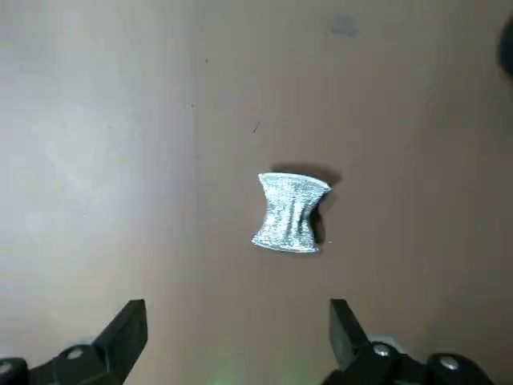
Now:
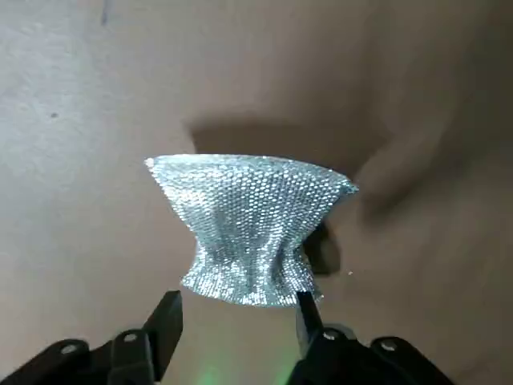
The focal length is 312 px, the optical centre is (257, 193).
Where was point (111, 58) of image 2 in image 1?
[252, 143]
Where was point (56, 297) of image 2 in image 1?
[179, 255]
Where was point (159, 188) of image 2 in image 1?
[253, 192]
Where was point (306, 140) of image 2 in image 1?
[313, 175]
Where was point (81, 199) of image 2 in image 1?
[219, 195]
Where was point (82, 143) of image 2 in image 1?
[230, 171]
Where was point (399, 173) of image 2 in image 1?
[347, 191]
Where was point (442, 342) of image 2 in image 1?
[381, 299]
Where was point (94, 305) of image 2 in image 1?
[196, 262]
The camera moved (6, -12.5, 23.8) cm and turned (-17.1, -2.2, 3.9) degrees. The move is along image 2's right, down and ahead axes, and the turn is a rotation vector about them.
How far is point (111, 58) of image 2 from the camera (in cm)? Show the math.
In image 1: (252, 143)
Lens distortion: small
Corrected for the turn = (252, 143) rotated by (17.1, 2.2, -3.9) degrees = (257, 40)
Shift in x = 257 − 111 = 146 px
Pixels from centre = 257 − 257 = 0 px
Depth = (focal length × move right − pixels from centre × move ahead) / shift = (312 × 6 − 0 × 23.8) / 146 = (1872 − 0) / 146 = 1872 / 146 = 12.8 cm
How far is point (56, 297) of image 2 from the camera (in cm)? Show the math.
In image 1: (179, 255)
Lens distortion: small
Corrected for the turn = (179, 255) rotated by (17.1, 2.2, -3.9) degrees = (194, 166)
Shift in x = 194 − 56 = 138 px
Pixels from centre = 194 − 257 = -63 px
Depth = (focal length × move right − pixels from centre × move ahead) / shift = (312 × 6 − (-63) × 23.8) / 138 = (1872 − (-1499.4)) / 138 = 3371.4 / 138 = 24.4 cm
